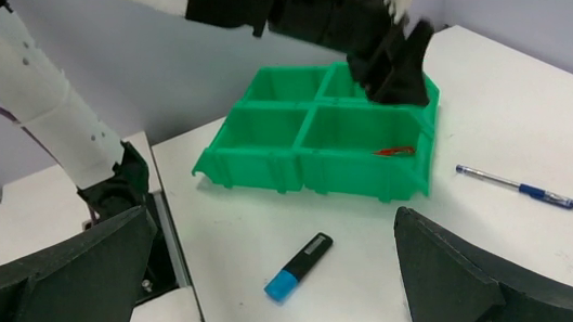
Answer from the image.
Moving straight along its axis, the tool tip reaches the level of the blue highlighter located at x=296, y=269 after 146 mm.
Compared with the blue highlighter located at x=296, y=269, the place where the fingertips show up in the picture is higher.
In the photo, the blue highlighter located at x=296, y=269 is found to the right of the gripper.
